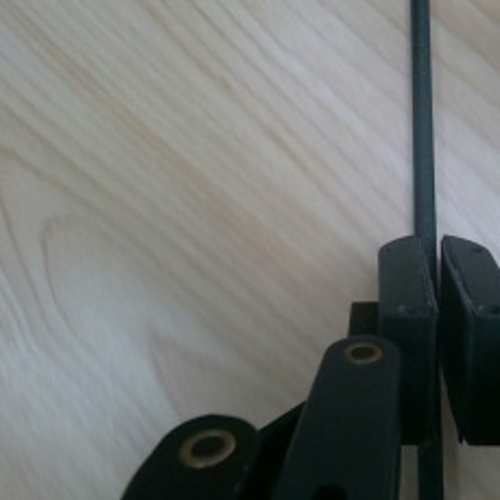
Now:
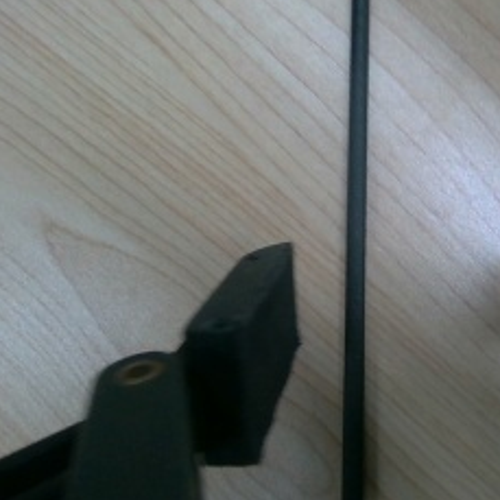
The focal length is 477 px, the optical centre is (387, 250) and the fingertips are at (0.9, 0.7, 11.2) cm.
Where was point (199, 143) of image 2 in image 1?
[325, 254]
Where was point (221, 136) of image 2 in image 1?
[348, 247]
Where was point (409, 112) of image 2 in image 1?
out of view
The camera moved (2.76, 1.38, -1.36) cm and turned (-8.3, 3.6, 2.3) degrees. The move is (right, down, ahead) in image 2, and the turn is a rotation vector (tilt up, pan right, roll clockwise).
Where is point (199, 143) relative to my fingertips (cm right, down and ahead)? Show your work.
Same point in image 1: (325, 254)
Lens distortion: small
Corrected for the turn = (325, 254) rotated by (8.3, -3.6, -2.3) degrees = (292, 187)
Parallax in x = 292 − 199 = 93 px
Pixels from centre = 292 − 387 = -95 px
Depth = (focal length × move right − pixels from centre × move ahead) / parallax = (477 × 2.76 − (-95) × (-1.36)) / 93 = (1316.52 − 129.2) / 93 = 1187.32 / 93 = 12.8 cm
Right of the camera = (x − centre x) × depth / focal length = (199 − 387) × 12.8 / 477 = -5.0 cm
Down from the camera = (y − centre y) × depth / focal length = (143 − 250) × 12.8 / 477 = -2.9 cm
From the fingertips = (right, down, depth) − fingertips = (-5.0, -2.9, 12.8) − (0.9, 0.7, 11.2) = (-5.9, -3.6, 1.6) cm
Between the fingers? no
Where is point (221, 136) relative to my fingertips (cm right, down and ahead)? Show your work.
Same point in image 1: (348, 247)
Lens distortion: small
Corrected for the turn = (348, 247) rotated by (8.3, -3.6, -2.3) degrees = (315, 179)
Parallax in x = 315 − 221 = 94 px
Pixels from centre = 315 − 387 = -72 px
Depth = (focal length × move right − pixels from centre × move ahead) / parallax = (477 × 2.76 − (-72) × (-1.36)) / 94 = (1316.52 − 97.92) / 94 = 1218.6 / 94 = 13.0 cm
Right of the camera = (x − centre x) × depth / focal length = (221 − 387) × 13.0 / 477 = -4.5 cm
Down from the camera = (y − centre y) × depth / focal length = (136 − 250) × 13.0 / 477 = -3.1 cm
From the fingertips = (right, down, depth) − fingertips = (-4.5, -3.1, 13.0) − (0.9, 0.7, 11.2) = (-5.4, -3.8, 1.8) cm
Between the fingers? no
